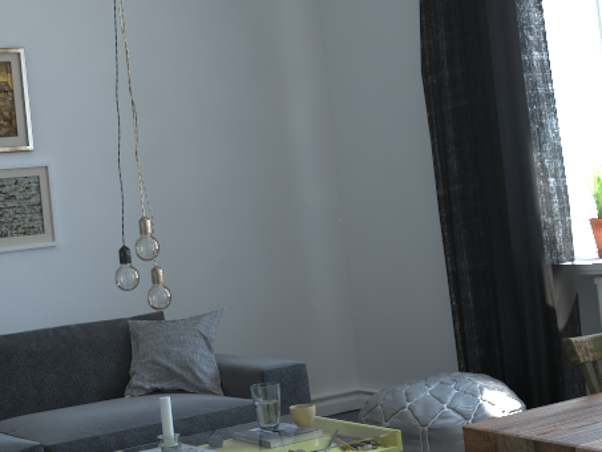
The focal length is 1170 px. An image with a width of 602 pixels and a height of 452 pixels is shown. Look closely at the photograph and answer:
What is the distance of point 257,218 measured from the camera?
6.20 metres

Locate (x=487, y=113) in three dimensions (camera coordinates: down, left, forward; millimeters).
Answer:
(-503, -827, 5243)

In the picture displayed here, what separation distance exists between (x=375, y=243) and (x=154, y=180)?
1233 millimetres

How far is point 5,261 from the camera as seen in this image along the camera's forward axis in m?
5.44

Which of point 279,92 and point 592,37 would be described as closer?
point 592,37

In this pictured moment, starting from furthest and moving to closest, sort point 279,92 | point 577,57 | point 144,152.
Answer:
1. point 279,92
2. point 144,152
3. point 577,57

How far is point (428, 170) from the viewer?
5.83 metres

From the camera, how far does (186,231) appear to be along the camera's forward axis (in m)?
5.97

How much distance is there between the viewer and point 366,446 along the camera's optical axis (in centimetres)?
368

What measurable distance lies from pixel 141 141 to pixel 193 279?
2.47ft

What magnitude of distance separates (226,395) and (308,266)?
1.41 metres

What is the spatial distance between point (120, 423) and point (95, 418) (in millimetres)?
127

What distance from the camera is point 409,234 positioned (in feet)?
19.7

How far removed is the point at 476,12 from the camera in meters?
5.23

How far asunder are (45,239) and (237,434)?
19.7ft

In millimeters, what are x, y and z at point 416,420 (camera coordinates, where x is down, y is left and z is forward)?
(747, -442, 4578)

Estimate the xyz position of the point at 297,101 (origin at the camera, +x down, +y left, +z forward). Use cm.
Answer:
(-68, 2, 637)

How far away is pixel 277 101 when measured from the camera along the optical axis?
6303 mm

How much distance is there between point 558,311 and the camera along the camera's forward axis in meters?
4.95

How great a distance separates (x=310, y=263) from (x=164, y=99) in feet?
3.99

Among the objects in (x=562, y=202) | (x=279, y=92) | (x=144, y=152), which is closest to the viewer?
(x=562, y=202)

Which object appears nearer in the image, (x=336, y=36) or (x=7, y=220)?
(x=7, y=220)
